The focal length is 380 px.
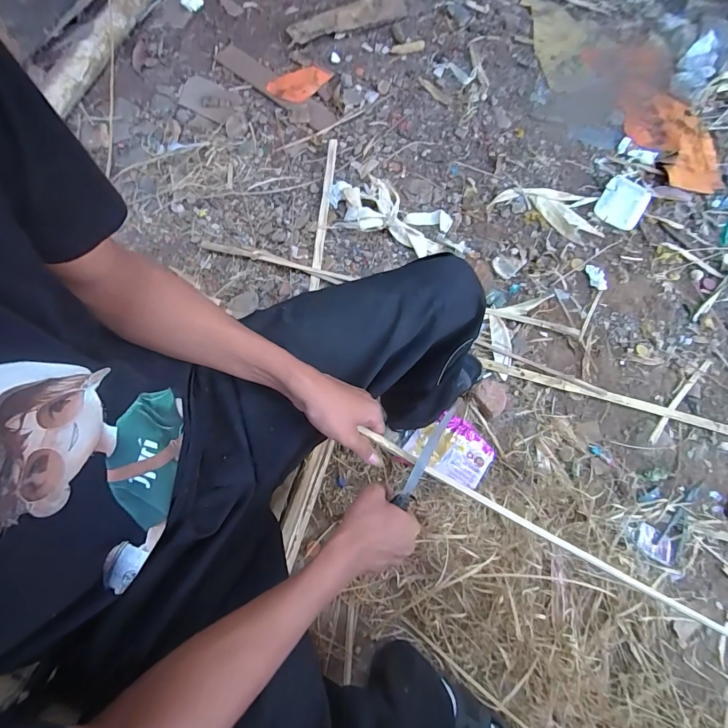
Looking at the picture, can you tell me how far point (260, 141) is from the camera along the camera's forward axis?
3.801 ft

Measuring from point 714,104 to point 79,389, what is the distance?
1.855 metres

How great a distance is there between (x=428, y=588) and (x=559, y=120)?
4.625 ft

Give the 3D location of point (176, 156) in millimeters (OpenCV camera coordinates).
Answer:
(-549, -611, 1110)

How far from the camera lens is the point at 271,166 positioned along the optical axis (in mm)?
1121

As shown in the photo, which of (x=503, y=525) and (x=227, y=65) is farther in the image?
(x=227, y=65)

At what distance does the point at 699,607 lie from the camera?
0.780 m

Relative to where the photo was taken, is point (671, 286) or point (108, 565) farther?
point (671, 286)

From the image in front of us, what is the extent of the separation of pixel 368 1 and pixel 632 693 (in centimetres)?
205.4

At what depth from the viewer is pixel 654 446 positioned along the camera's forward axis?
873mm

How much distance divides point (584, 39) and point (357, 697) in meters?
1.981

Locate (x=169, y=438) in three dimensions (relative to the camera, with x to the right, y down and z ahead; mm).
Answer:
(-170, 66, 331)

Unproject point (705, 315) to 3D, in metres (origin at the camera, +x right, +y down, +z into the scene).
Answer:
(0.904, -0.128, 1.001)

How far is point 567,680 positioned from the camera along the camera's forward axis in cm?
67.8

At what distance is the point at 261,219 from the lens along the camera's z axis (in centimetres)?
105.3

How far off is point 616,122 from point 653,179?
0.746 ft

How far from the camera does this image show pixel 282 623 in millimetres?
330

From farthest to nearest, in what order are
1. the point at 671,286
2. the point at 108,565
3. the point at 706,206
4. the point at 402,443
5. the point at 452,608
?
the point at 706,206, the point at 671,286, the point at 402,443, the point at 452,608, the point at 108,565

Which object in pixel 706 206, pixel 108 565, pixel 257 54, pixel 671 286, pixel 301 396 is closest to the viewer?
pixel 108 565

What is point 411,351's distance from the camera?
1.459 ft

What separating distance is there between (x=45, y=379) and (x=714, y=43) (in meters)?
1.987

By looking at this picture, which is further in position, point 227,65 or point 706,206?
point 227,65

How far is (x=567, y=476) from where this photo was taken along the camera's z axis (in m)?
0.823
